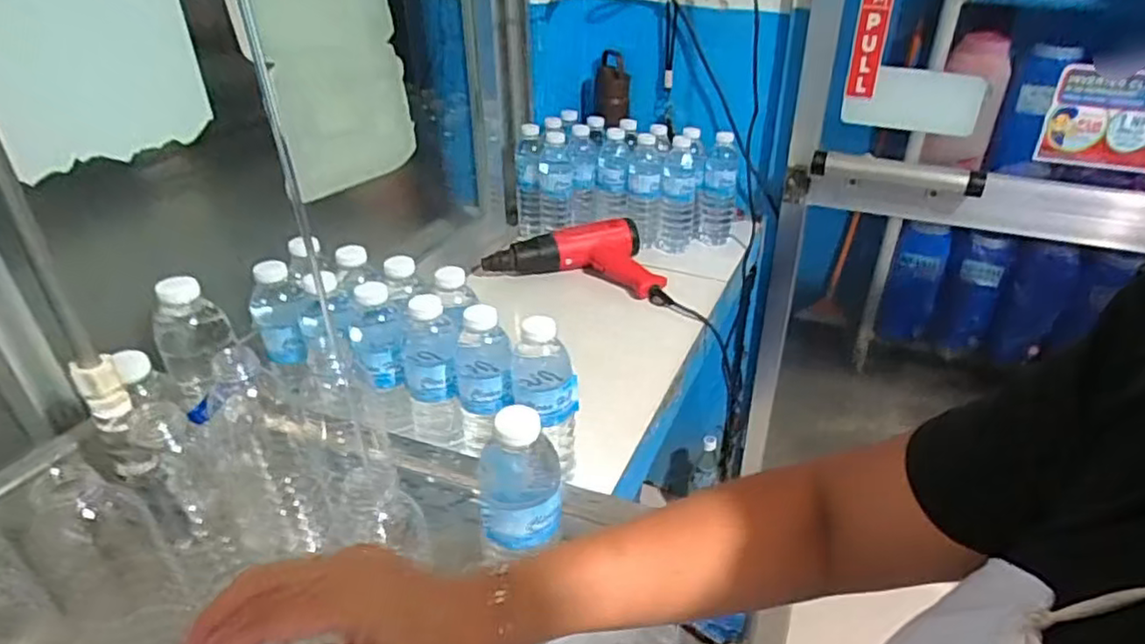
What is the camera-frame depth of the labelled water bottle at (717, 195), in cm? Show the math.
Edges: (723, 130), (713, 245)
Real span across the line of sight: about 21.8 cm
Span in pixels = sqrt((723 - 713)^2 + (245 - 130)^2) = 115 px
Focal length: about 660 px
Depth = focal length * real span / span in pixels = 660 * 21.8 / 115 = 125.1 cm
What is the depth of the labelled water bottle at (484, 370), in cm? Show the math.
Edges: (478, 302), (477, 456)
Real span across the line of sight: about 16.1 cm
Span in pixels = sqrt((478 - 477)^2 + (456 - 302)^2) = 154 px
Depth = focal length * real span / span in pixels = 660 * 16.1 / 154 = 69.0 cm
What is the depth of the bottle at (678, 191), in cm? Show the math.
Edges: (687, 128), (672, 253)
Real span across the line of sight: about 23.0 cm
Span in pixels = sqrt((687 - 672)^2 + (253 - 128)^2) = 126 px
Depth = focal length * real span / span in pixels = 660 * 23.0 / 126 = 120.5 cm
